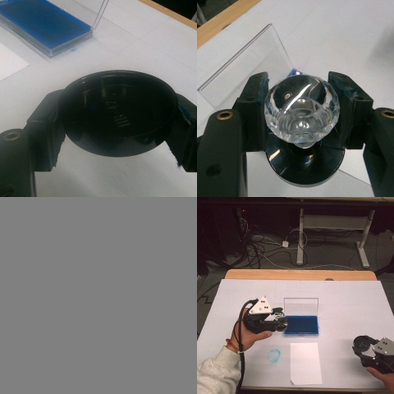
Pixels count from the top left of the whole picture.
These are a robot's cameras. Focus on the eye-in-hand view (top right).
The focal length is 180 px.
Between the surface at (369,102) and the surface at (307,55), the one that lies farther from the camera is the surface at (307,55).
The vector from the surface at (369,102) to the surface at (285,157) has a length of 6.1 centimeters.
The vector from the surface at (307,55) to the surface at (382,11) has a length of 23.0 centimeters.
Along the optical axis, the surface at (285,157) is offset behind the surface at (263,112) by 2.1 centimeters.
